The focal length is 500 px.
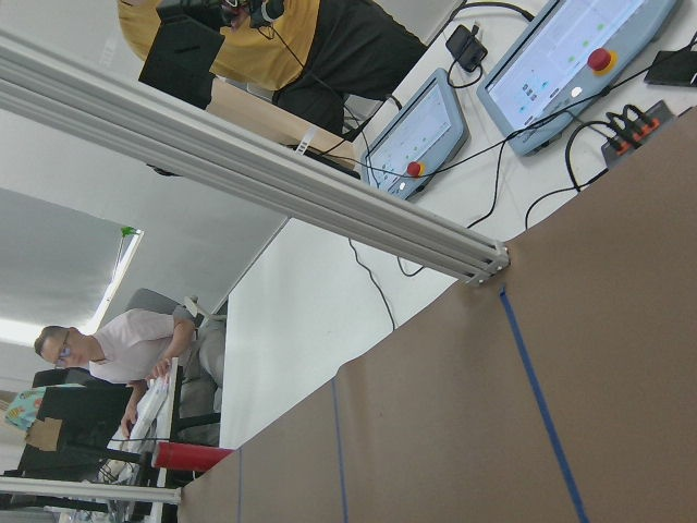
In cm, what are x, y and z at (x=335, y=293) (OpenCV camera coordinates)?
(-3.3, 8.1, 121.3)

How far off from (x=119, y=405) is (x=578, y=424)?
204.5cm

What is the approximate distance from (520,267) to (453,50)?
60.6 cm

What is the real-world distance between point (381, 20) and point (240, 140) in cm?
119.1

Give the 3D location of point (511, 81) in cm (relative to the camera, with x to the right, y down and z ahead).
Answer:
(27.5, -30.5, 85.9)

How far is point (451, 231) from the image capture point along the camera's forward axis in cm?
59.4

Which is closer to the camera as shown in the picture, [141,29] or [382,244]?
[382,244]

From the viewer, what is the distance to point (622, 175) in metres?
0.549

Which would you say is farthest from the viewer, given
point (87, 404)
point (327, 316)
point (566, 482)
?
point (87, 404)

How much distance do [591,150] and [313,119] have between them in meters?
1.003

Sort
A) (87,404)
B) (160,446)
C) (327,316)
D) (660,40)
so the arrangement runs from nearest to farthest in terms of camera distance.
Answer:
(660,40) → (327,316) → (160,446) → (87,404)

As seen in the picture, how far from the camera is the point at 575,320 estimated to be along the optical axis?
0.547 m

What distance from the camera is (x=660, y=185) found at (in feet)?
1.675

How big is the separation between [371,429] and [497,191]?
44.3cm

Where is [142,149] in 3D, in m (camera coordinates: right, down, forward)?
(-0.185, -0.098, 0.448)

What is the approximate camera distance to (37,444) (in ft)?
6.522

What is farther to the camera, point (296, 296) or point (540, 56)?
point (296, 296)

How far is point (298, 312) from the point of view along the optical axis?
1346 mm

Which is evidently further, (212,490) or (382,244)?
(212,490)

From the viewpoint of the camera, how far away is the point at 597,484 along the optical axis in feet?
1.573

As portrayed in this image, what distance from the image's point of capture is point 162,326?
2.492m

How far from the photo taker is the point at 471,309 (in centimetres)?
68.1

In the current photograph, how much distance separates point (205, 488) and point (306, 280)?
0.587 meters
